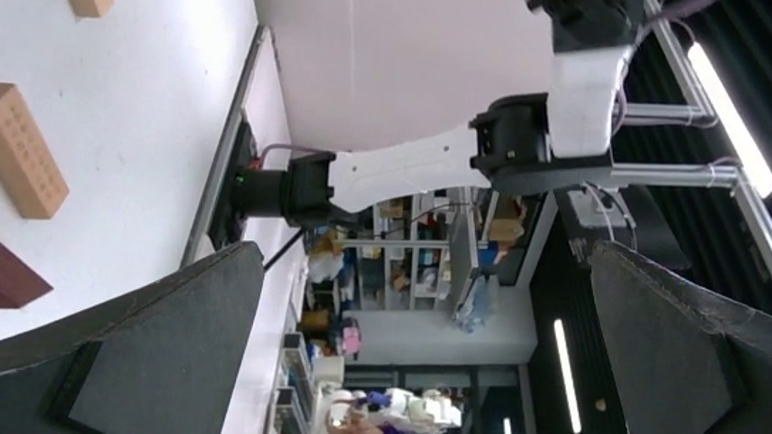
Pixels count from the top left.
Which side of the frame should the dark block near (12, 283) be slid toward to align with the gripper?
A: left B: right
B
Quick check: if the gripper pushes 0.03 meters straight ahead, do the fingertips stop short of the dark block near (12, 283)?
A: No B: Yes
B
